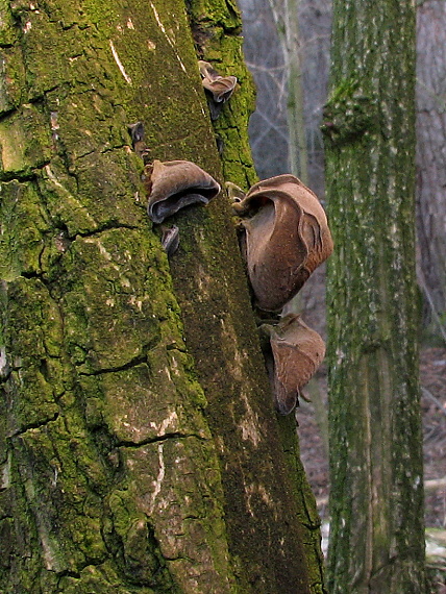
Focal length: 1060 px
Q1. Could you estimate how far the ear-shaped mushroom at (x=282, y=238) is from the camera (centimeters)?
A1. 54.6

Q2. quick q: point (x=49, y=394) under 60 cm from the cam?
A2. yes

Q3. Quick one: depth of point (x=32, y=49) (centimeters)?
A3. 51.3

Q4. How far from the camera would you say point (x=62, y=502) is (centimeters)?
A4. 48.1

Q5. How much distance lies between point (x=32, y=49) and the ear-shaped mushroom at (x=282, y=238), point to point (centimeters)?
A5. 15.5

